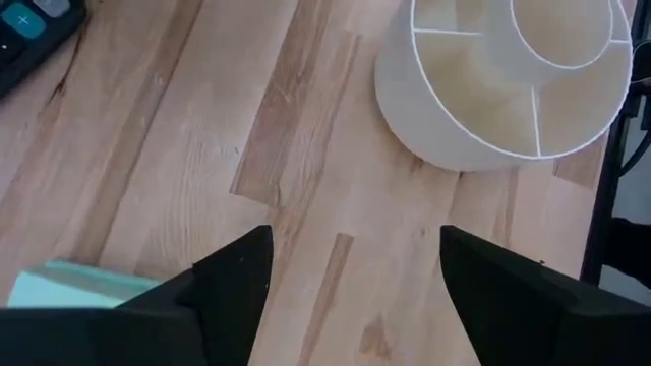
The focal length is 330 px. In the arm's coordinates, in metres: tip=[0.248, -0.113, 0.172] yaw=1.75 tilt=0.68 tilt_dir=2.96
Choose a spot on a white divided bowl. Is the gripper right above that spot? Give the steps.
White divided bowl: at (509, 82)
Where the gripper would land: (286, 264)
Gap right in the picture: about 0.110 m
Gap up in the picture: about 0.100 m
Picture right, in the arm's axes = (cos(yaw), sin(yaw)) = (cos(1.75), sin(1.75)) = (-0.178, 0.984)
Picture up, in the arm's axes = (-sin(yaw), cos(yaw)) = (-0.984, -0.178)
Move = gap right * picture right + gap up * picture up = 0.110 * (-0.178, 0.984) + 0.100 * (-0.984, -0.178) = (-0.118, 0.090) m
New position = tip + move = (0.248, -0.113) + (-0.118, 0.090) = (0.130, -0.023) m
Distance to move = sqrt((-0.118)^2 + 0.090^2) = 0.148 m
Lined up (within 0.02 m)? 0.148 >= 0.02, so no
